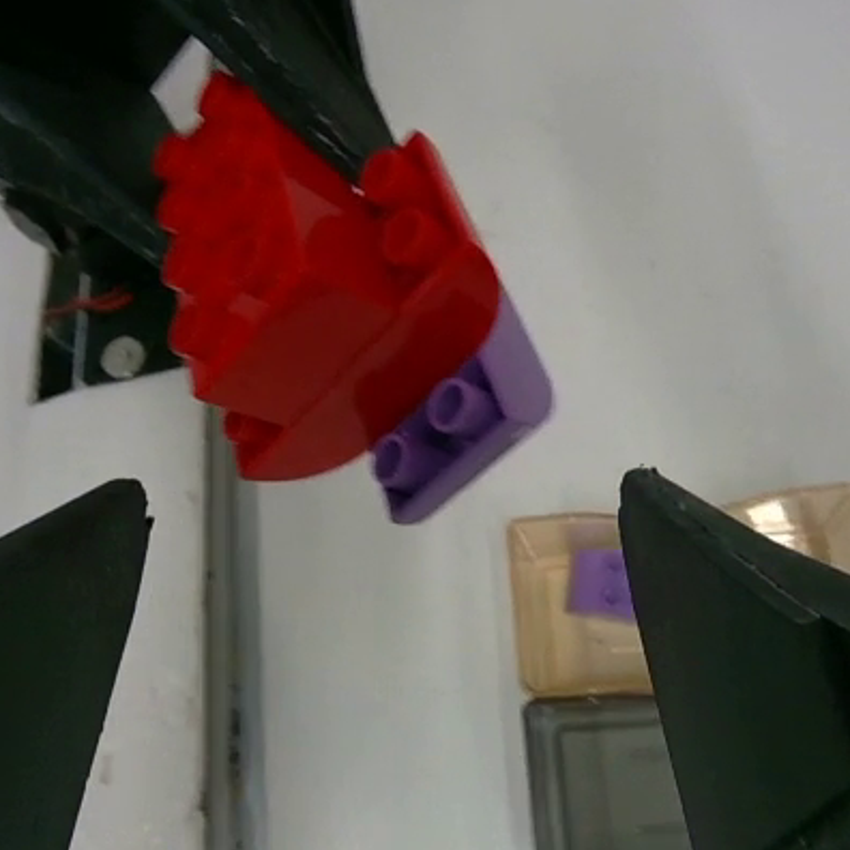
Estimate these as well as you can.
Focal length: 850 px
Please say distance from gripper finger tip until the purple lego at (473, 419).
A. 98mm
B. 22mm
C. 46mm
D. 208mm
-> B
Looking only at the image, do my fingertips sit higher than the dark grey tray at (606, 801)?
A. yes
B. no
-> A
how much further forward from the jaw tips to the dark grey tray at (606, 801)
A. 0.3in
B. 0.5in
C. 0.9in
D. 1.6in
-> C
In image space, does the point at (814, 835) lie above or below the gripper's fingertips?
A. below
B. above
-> A
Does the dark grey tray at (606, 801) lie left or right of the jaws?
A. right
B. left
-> A
